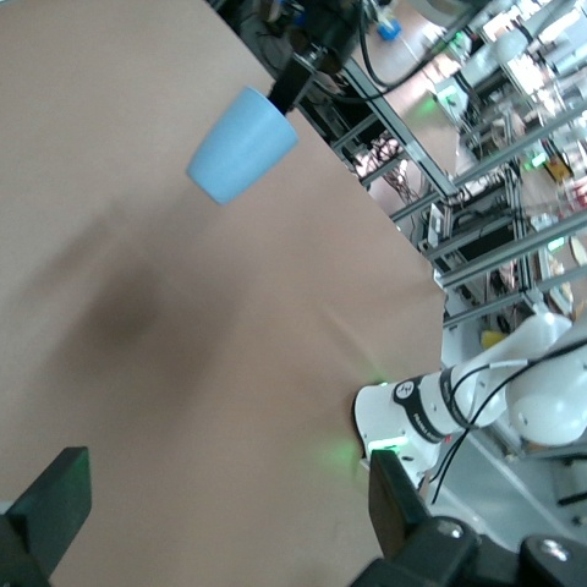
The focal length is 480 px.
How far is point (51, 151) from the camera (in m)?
0.712
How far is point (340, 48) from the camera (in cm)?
49.4
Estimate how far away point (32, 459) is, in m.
0.530
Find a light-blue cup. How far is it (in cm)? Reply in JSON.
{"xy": [251, 137], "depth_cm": 47.6}
